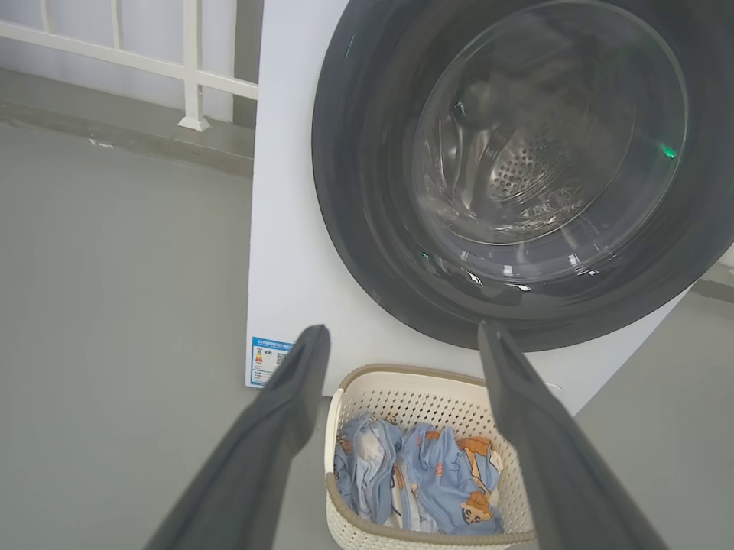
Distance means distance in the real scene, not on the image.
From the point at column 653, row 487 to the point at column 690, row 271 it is forty-seven centimetres.
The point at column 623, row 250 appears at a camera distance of forty-three centimetres.
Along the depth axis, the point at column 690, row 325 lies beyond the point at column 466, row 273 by sixty-nine centimetres.
